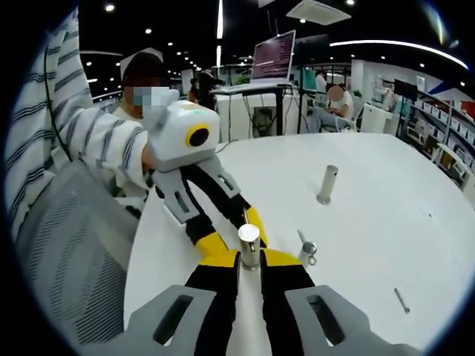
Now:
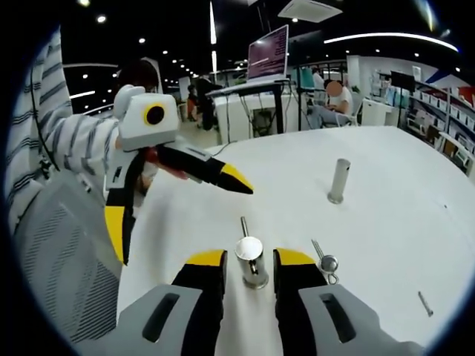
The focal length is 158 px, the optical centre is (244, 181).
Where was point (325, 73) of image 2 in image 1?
[328, 75]
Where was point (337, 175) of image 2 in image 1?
[326, 179]
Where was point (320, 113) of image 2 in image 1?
[320, 116]
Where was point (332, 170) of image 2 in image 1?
[322, 175]
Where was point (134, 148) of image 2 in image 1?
moved
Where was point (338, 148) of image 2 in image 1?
[332, 154]
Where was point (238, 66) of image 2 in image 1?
[242, 62]
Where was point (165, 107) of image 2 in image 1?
moved
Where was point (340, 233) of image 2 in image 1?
[324, 229]
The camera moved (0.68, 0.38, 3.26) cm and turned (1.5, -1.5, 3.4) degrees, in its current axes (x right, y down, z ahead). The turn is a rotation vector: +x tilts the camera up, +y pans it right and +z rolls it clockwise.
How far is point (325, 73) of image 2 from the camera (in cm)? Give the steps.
In image 1: (328, 75)
Lens distortion: too large to triangulate
Estimated depth ≈ 395.9 cm
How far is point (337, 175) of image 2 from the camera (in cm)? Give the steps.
In image 1: (326, 179)
Lens distortion: too large to triangulate
Estimated depth ≈ 18.7 cm
